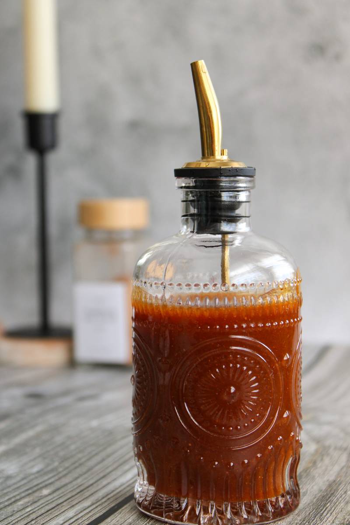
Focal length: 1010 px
Q: Order the gold pour spout near column 209, row 122 and the black candlestick holder by distance to the camera: which is closest?
A: The gold pour spout
Q: For this image, determine the depth of the surface at column 10, row 268.
A: 779 mm
Q: More than 300 mm between the camera and the spice jar near column 106, row 277? Reply YES or NO.
A: YES
Q: depth of the surface at column 119, row 173 relative to the surface at column 234, row 288, how much more
A: 306 mm
Q: Judging from the image, how far is the gold pour spout near column 209, row 122 from the white label on jar near column 101, row 322?
A: 247 mm
Q: I want to know how far the white label on jar near column 101, row 322 is from the camera.
A: 661 mm
